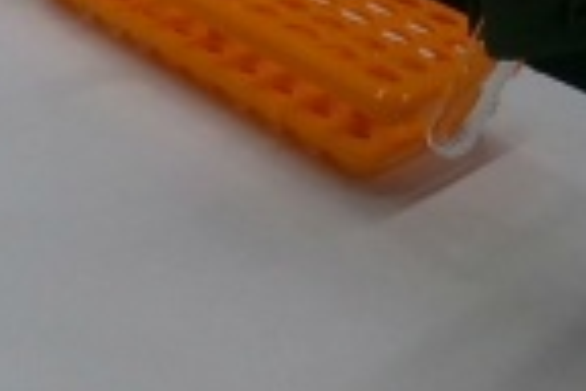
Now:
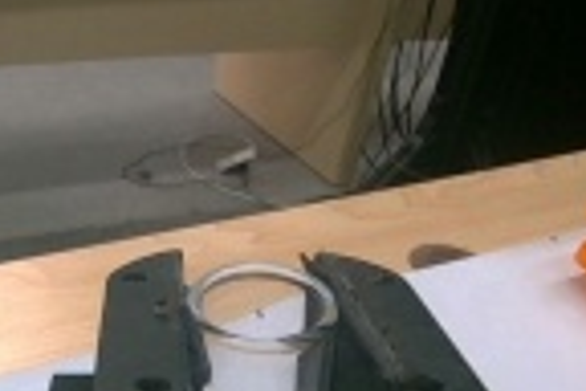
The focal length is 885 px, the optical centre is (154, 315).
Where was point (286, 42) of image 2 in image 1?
out of view
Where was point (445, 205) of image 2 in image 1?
out of view
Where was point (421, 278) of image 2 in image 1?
out of view
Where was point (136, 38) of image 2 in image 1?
out of view
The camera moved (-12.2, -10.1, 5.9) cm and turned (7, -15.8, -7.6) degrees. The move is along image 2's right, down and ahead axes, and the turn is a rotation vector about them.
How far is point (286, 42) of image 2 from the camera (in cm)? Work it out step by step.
Match in image 1: out of view, so can't triangulate
Estimated depth: about 175.0 cm
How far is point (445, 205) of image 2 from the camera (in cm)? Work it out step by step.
Match in image 1: out of view, so can't triangulate
Estimated depth: about 54.5 cm
